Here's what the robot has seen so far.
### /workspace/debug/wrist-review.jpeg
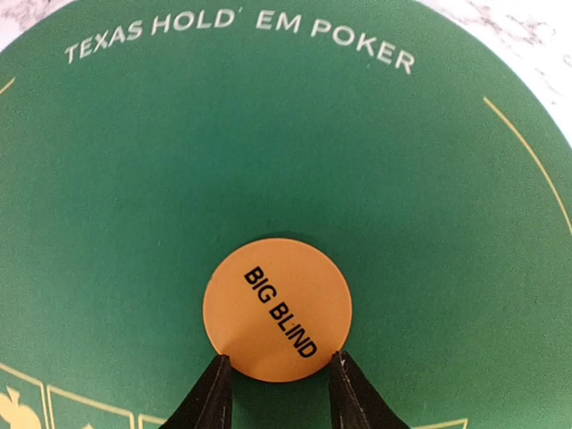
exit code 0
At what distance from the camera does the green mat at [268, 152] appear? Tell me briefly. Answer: Close to 0.107 metres.
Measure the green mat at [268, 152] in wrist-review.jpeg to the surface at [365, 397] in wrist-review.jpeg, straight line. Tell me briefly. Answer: Best guess: 0.083 metres.
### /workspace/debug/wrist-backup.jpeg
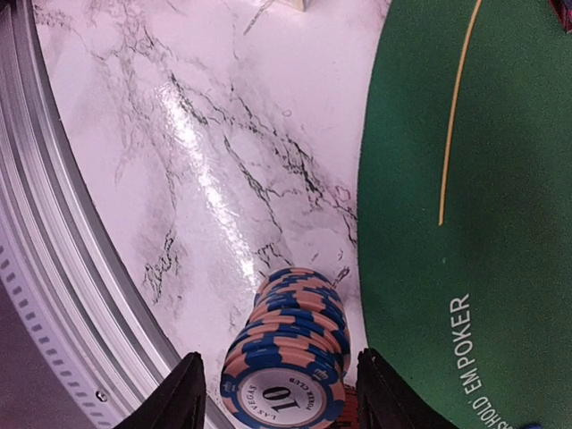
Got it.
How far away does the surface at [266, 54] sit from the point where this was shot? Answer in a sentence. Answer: The camera is 0.119 metres from the surface at [266, 54].
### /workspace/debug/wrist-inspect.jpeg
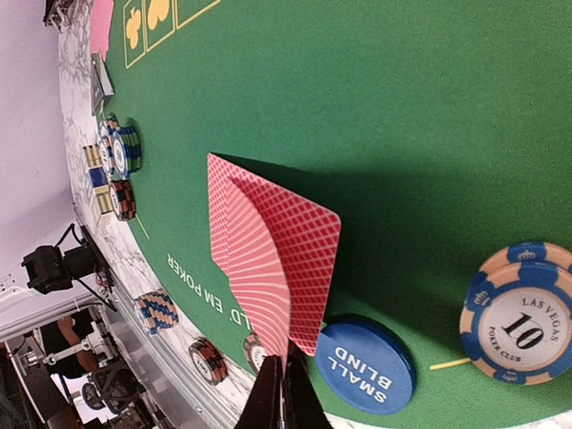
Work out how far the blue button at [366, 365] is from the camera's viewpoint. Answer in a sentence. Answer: The depth is 0.107 metres.
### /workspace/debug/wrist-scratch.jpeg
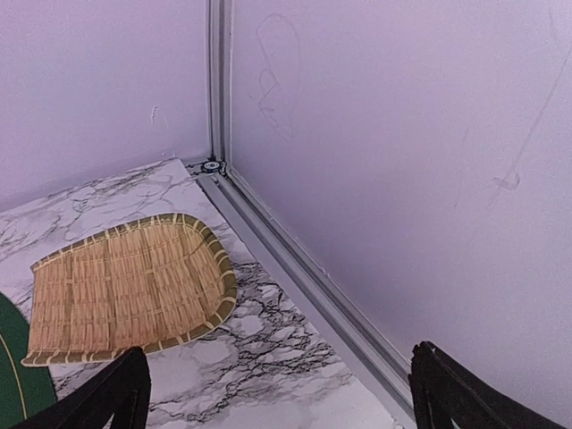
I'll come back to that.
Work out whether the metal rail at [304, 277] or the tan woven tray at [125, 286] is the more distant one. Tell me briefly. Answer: Farther: the metal rail
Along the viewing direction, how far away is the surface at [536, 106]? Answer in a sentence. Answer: That's 0.129 metres.
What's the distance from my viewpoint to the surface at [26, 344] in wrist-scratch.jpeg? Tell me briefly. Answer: Estimated at 0.210 metres.
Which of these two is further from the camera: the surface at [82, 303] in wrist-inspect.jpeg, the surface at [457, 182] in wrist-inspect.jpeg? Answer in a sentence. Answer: It's the surface at [82, 303] in wrist-inspect.jpeg.
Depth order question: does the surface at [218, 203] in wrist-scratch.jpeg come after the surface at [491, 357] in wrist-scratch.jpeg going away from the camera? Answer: yes
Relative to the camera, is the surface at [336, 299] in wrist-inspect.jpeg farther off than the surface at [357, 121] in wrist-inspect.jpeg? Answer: yes
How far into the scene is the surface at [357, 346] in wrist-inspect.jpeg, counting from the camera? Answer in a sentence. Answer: The depth is 0.108 metres.
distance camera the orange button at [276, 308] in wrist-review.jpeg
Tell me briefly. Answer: 0.093 metres or so.
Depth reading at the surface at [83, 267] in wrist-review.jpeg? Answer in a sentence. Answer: It's roughly 0.099 metres from the lens.
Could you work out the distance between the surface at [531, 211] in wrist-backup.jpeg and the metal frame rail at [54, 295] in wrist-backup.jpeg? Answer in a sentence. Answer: It comes to 0.279 metres.
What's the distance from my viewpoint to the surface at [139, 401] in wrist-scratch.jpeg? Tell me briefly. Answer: 0.082 metres, roughly.
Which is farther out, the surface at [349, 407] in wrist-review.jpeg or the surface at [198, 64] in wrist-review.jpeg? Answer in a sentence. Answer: The surface at [198, 64] in wrist-review.jpeg is more distant.
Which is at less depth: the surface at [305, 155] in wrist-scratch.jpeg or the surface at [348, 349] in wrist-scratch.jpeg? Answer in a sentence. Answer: That would be the surface at [348, 349] in wrist-scratch.jpeg.
